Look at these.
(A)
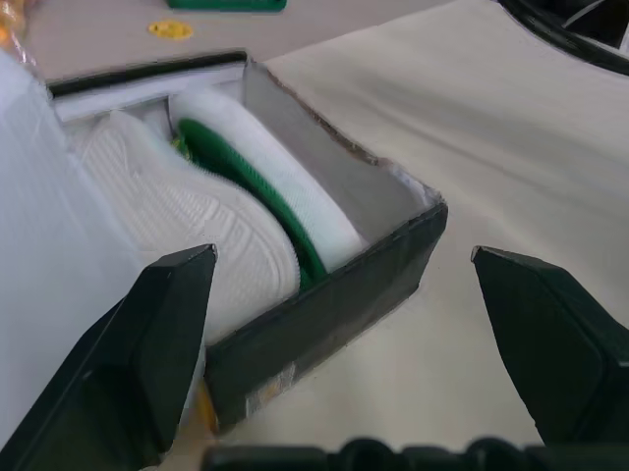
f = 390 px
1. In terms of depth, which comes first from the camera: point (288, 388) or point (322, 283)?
point (322, 283)
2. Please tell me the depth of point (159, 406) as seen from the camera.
6.7 centimetres
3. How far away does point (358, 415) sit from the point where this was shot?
17.5 centimetres
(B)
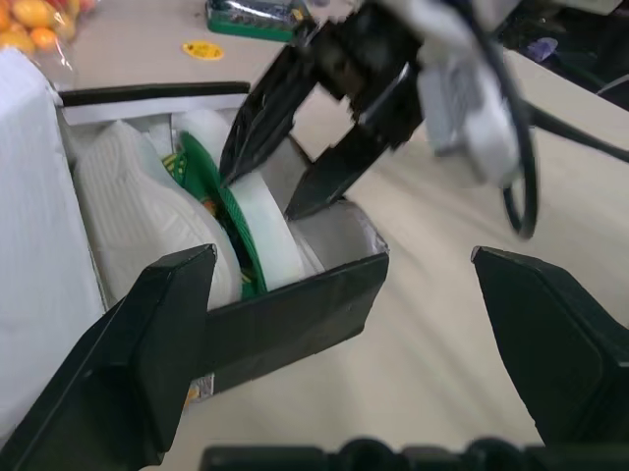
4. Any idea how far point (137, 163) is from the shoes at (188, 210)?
5.3 centimetres
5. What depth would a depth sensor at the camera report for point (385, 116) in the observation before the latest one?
35.6 centimetres
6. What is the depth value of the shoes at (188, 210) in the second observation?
19.2 centimetres
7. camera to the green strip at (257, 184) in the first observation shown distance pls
19.2 centimetres
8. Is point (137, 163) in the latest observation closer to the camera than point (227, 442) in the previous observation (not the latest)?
nope
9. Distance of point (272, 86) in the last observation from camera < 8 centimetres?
nope
